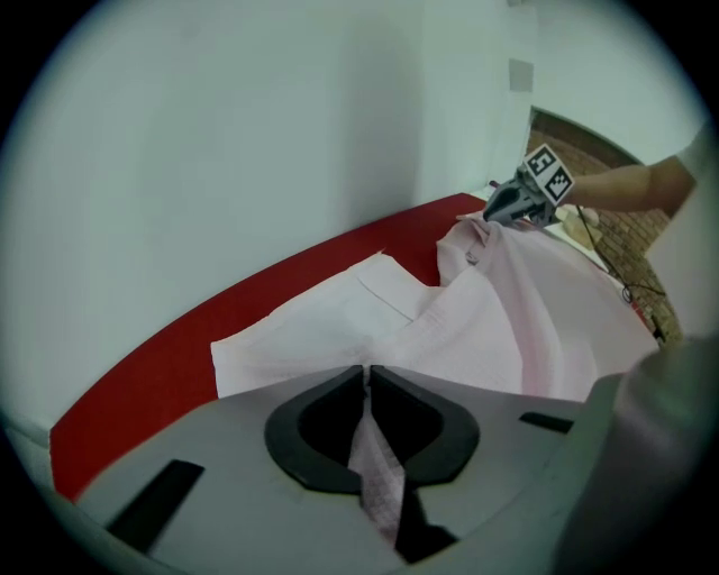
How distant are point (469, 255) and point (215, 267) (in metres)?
0.308

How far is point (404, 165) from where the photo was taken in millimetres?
278

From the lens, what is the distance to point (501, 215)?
27.3 cm

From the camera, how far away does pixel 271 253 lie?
18.9 cm

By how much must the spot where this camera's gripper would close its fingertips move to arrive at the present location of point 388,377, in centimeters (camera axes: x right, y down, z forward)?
(0.5, -0.3, -2.6)

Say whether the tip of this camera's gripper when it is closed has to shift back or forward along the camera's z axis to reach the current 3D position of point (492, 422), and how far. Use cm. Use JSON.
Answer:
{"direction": "back", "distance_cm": 7.0}

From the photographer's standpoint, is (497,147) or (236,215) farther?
(497,147)

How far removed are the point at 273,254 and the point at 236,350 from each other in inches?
4.72

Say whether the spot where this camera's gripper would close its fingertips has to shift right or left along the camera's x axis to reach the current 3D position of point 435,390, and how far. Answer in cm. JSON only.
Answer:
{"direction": "right", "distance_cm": 2.6}

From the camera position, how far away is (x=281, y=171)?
15.0 centimetres

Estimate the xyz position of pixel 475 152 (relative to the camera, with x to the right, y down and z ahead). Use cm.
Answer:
(43.3, -51.3, 48.8)

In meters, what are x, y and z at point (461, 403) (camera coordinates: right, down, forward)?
(0.040, 0.049, 0.056)

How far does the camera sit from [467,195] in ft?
1.641

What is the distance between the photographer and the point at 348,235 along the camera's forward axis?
0.796ft

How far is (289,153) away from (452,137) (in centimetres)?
44.7

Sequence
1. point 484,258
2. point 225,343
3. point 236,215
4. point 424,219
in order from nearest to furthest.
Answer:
point 225,343 → point 236,215 → point 484,258 → point 424,219

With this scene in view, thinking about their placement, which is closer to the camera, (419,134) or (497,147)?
(419,134)

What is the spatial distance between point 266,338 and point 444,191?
54.7 centimetres

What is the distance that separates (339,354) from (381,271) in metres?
0.097

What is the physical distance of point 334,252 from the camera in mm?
211

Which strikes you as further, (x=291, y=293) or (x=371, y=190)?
(x=371, y=190)

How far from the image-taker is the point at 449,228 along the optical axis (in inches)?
11.12

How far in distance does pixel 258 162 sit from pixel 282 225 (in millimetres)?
73

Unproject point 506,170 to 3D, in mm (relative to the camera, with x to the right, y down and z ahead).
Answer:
(956, -771, 813)

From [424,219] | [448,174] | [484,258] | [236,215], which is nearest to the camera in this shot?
[236,215]

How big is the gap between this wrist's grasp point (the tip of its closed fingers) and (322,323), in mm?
54

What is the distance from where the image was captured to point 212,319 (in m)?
0.129
